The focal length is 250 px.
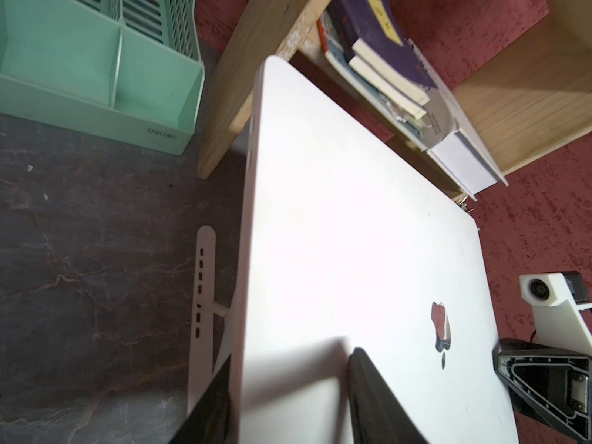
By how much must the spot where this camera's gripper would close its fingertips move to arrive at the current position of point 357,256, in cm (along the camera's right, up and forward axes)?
(2.8, 3.4, 2.2)

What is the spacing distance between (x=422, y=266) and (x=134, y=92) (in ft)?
1.186

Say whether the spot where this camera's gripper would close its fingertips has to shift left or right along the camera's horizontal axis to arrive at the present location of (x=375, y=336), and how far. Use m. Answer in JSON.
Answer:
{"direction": "right", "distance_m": 0.035}

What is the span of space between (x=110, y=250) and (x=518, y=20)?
0.830 metres

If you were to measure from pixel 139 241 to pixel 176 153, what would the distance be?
0.407ft

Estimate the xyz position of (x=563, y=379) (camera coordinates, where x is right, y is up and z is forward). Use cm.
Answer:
(24.3, -13.3, 22.5)

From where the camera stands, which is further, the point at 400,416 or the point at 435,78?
the point at 435,78

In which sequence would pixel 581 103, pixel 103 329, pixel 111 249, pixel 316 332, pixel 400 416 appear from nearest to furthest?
pixel 400 416 < pixel 316 332 < pixel 103 329 < pixel 111 249 < pixel 581 103

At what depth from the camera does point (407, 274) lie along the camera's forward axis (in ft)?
0.491

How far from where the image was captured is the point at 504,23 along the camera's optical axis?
0.524m

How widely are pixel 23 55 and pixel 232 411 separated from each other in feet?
1.169

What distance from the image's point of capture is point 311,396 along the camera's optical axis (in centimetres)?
8.0

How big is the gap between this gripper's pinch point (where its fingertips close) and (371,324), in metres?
0.037

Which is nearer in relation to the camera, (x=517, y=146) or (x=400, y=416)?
(x=400, y=416)

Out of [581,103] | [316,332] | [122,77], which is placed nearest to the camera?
[316,332]

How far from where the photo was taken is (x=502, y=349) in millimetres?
248

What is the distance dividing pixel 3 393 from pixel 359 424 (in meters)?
0.235

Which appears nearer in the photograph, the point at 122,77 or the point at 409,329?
the point at 409,329

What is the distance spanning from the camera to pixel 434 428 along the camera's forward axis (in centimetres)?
13.1

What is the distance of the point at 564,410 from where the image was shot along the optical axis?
21.8cm

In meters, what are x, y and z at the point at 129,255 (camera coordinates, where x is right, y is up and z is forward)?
(-0.165, -0.031, 0.248)

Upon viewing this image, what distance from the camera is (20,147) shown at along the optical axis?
228mm

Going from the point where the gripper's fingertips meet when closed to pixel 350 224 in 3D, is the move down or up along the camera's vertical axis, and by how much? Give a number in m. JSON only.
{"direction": "up", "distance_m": 0.049}

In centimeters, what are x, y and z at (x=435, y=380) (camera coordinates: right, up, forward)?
(8.0, -8.5, 14.3)

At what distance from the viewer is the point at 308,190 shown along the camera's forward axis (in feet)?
0.341

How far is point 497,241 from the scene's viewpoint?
0.700 m

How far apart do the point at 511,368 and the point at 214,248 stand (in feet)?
1.059
